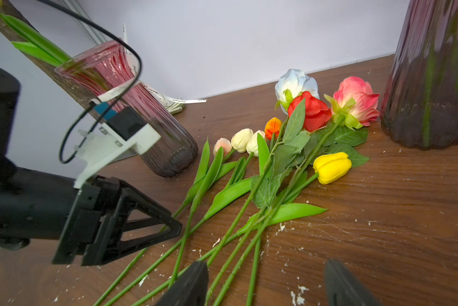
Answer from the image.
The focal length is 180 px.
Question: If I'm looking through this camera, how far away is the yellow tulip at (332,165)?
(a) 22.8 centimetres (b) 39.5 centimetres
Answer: a

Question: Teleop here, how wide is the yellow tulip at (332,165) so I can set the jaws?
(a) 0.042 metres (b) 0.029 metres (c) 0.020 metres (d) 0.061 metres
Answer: a

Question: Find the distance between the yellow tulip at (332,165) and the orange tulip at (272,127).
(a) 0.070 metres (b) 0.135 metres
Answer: b

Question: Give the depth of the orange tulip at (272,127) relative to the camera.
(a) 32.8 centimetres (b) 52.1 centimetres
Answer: a

